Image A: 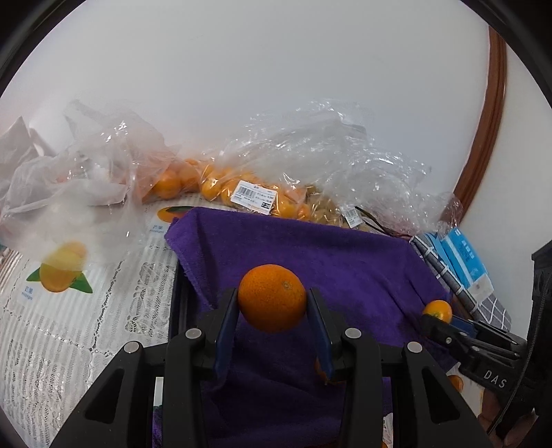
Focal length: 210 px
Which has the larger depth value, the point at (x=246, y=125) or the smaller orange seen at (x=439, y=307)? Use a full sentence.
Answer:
Of the point at (x=246, y=125) and the smaller orange seen at (x=439, y=307), the more distant from the viewpoint is the point at (x=246, y=125).
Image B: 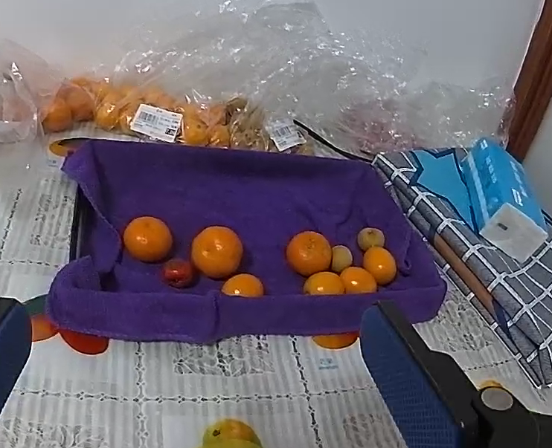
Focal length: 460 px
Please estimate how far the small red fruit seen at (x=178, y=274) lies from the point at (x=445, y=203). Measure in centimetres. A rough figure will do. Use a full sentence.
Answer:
The 3D distance between the small red fruit seen at (x=178, y=274) and the point at (x=445, y=203) comes to 33 cm.
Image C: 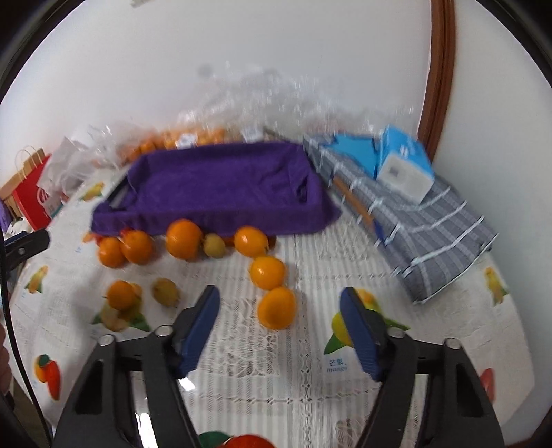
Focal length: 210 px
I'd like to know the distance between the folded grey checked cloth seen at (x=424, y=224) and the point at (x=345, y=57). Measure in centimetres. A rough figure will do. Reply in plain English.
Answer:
Straight-line distance, the folded grey checked cloth seen at (x=424, y=224) to the point at (x=345, y=57): 45 cm.
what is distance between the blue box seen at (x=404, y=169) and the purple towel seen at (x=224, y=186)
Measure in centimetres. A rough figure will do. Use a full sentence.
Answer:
A straight line from the blue box seen at (x=404, y=169) to the purple towel seen at (x=224, y=186) would be 28 cm long.
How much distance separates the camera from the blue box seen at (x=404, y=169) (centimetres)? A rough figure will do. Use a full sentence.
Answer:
Relative to the camera, the blue box seen at (x=404, y=169) sits at a depth of 27 cm.
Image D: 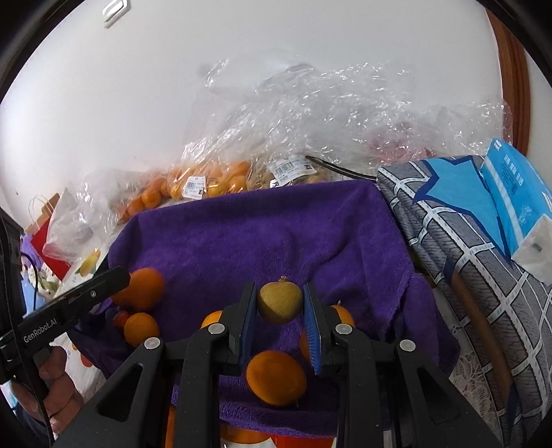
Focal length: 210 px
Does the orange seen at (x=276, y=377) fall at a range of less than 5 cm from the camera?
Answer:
no
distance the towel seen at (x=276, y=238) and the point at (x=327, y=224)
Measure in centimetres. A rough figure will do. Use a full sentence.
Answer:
The estimated distance from the point at (x=327, y=224) to the towel seen at (x=276, y=238) is 5 cm.
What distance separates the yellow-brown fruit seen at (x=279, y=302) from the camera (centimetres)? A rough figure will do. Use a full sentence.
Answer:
The distance between the lens and the yellow-brown fruit seen at (x=279, y=302) is 11 cm.
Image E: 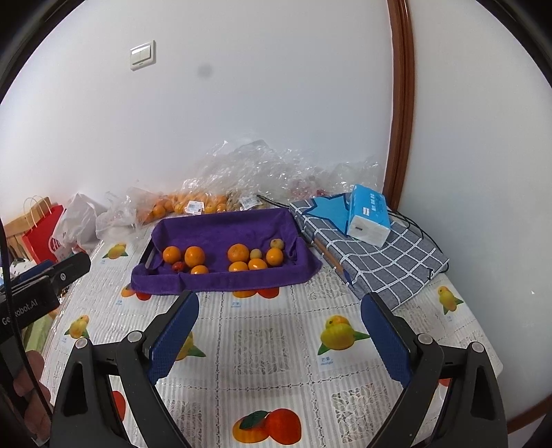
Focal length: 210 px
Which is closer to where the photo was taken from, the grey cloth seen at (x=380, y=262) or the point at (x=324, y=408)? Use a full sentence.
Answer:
The grey cloth seen at (x=380, y=262) and the point at (x=324, y=408) differ in depth, and the closer of them is the point at (x=324, y=408).
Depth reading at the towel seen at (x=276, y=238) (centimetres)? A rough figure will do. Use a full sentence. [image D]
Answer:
The camera sees the towel seen at (x=276, y=238) at a depth of 21 cm.
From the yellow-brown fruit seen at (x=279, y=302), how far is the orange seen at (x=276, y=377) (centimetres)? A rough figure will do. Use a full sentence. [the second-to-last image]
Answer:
The distance separating the yellow-brown fruit seen at (x=279, y=302) and the orange seen at (x=276, y=377) is roughly 4 cm.
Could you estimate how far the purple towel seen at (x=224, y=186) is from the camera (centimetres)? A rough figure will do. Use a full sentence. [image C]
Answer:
As far as I can tell, the purple towel seen at (x=224, y=186) is 32 cm from the camera.
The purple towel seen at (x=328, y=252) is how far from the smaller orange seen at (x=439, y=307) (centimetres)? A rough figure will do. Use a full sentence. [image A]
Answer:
The distance from the smaller orange seen at (x=439, y=307) to the purple towel seen at (x=328, y=252) is 15 cm.
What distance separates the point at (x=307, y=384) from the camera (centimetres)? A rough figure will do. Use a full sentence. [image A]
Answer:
The picture puts the point at (x=307, y=384) at a depth of 12 cm.
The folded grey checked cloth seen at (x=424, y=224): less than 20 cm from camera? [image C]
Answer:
no
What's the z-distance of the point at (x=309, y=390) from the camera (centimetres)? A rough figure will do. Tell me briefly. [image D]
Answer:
The point at (x=309, y=390) sits 10 cm from the camera.
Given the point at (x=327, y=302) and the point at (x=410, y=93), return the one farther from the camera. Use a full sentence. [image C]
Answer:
Between the point at (x=327, y=302) and the point at (x=410, y=93), the more distant from the lens is the point at (x=410, y=93).
